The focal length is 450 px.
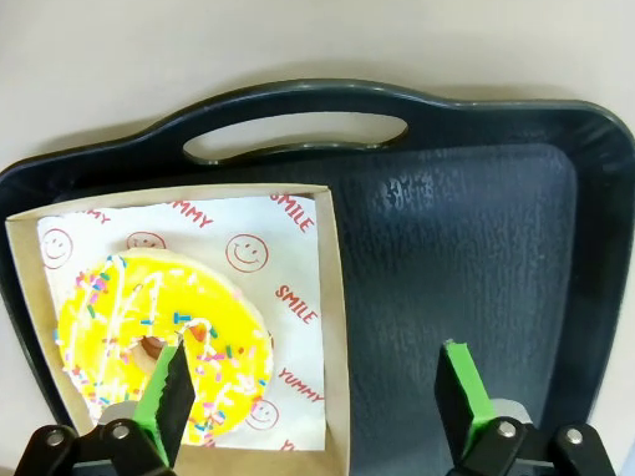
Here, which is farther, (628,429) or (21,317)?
(628,429)

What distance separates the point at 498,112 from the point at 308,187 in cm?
7.7

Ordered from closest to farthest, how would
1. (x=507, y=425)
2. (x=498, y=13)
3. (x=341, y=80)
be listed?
1. (x=507, y=425)
2. (x=341, y=80)
3. (x=498, y=13)

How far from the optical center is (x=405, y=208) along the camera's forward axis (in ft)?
0.61

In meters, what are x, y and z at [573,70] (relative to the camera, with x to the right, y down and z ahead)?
(0.114, -0.074, 0.168)

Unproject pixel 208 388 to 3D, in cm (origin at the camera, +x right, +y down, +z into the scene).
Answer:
(-4.6, 6.4, 18.1)

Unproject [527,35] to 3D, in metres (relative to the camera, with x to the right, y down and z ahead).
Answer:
(0.089, -0.085, 0.164)

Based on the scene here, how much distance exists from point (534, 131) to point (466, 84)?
0.03m

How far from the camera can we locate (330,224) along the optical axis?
0.567 feet

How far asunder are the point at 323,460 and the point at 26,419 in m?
0.20

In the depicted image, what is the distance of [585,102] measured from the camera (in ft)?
0.49

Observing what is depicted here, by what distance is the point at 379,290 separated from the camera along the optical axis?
199 millimetres

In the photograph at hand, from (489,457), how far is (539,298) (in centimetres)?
13.8

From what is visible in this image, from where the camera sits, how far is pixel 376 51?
167 millimetres

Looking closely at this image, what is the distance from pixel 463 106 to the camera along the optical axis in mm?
150

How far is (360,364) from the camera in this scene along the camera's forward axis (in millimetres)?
212

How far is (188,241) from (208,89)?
6.2cm

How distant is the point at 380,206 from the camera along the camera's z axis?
185 mm

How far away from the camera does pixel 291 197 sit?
17.1 centimetres

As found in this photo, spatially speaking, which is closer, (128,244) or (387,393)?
(128,244)

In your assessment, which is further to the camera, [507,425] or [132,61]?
[132,61]

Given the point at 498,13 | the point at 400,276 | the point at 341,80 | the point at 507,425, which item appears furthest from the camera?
the point at 400,276

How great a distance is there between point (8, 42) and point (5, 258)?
10.0cm
